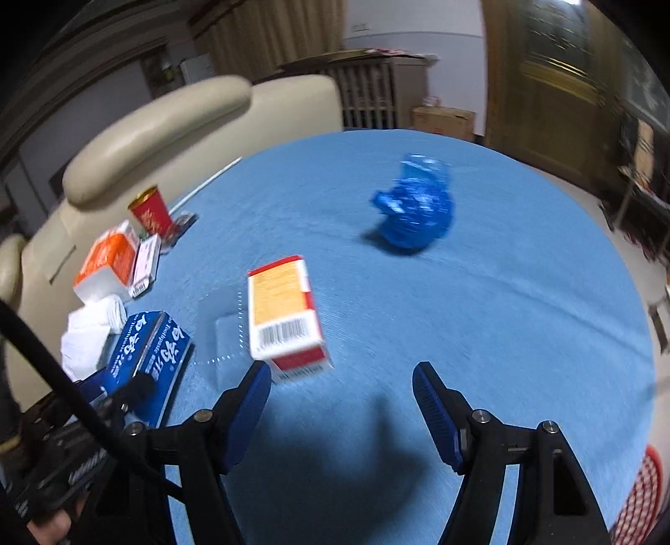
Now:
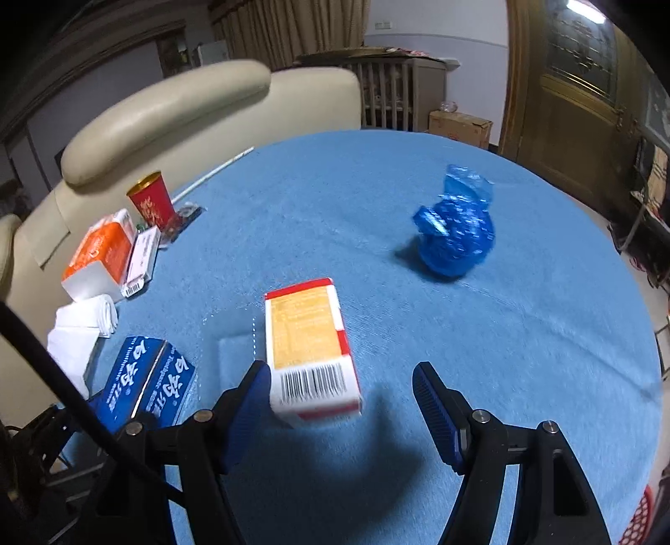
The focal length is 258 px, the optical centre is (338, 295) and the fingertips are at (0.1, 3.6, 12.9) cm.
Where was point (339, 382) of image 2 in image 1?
[304, 330]
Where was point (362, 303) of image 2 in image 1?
[334, 279]
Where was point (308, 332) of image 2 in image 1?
[281, 296]
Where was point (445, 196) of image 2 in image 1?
[402, 180]
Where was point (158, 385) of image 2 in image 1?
[156, 350]
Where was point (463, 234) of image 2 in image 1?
[416, 209]
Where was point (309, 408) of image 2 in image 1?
[281, 353]
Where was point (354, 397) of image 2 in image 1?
[316, 341]
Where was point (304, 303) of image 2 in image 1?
[278, 275]
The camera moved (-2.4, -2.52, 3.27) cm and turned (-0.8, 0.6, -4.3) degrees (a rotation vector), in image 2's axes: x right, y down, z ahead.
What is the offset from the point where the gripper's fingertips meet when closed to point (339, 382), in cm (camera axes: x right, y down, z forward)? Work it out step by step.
Same point in image 1: (304, 330)
Lens distortion: small
With the camera's turn undone = (304, 330) rotated by (0.8, -0.6, 4.3) degrees = (299, 324)
Parallax in y = 324 − 382 = -58 px
Pixels from centre = 324 − 295 = 29 px
Depth = (focal length × move down − pixels from centre × move ahead) / parallax = (258 × (-2.52) − 29 × 3.27) / (-58) = (-650.16 − 94.83) / (-58) = -744.99 / (-58) = 12.8 cm
Right of the camera ≈ 0.0 cm
Down from the camera ≈ 4.5 cm
Offset = (right, down, depth) − fingertips = (0.0, 4.5, 12.8) − (0.1, 3.6, 12.9) = (-0.1, 0.9, -0.1) cm
Would closing now pinch that exact spot? yes
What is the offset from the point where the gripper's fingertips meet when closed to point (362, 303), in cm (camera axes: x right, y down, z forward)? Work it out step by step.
Same point in image 1: (334, 279)
Lens distortion: small
With the camera's turn undone = (334, 279) rotated by (0.8, -0.6, 4.3) degrees = (333, 275)
Parallax in x = 333 − 362 = -29 px
Pixels from centre = 333 − 338 = -5 px
Depth = (focal length × move right − pixels from centre × move ahead) / parallax = (258 × (-2.4) − (-5) × 3.27) / (-29) = (-619.2 − (-16.35)) / (-29) = -602.85 / (-29) = 20.8 cm
Right of the camera = (x − centre x) × depth / focal length = (362 − 338) × 20.8 / 258 = 1.9 cm
Down from the camera = (y − centre y) × depth / focal length = (303 − 295) × 20.8 / 258 = 0.6 cm
Offset = (right, down, depth) − fingertips = (1.9, 0.6, 20.8) − (0.1, 3.6, 12.9) = (1.8, -3.0, 7.9) cm
Would closing now pinch that exact spot? no
